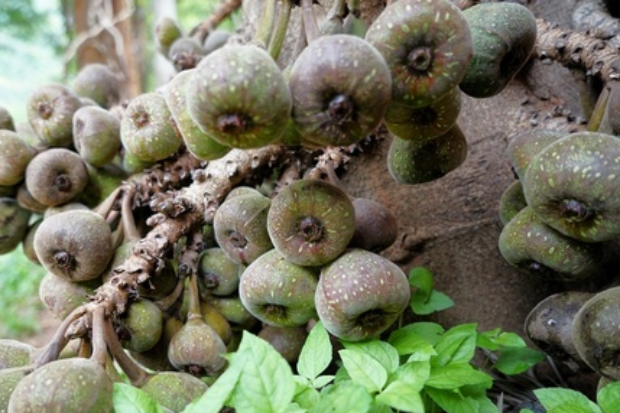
1. the depth at the fig @ <338, 90>? In cm, please. Round it. Don't use digits.
Twenty-nine centimetres
2. Could you estimate how far the green leaf @ <262, 380> is from the camera? In cm, please. Round it. Don't use digits.
Thirty centimetres
3. More than 22 centimetres between the camera and the spot at <377, 81>? Answer yes or no.
Yes
4. Are the camera and the spot at <463, 405> separated by more than 80 centimetres? Answer yes or no.
No
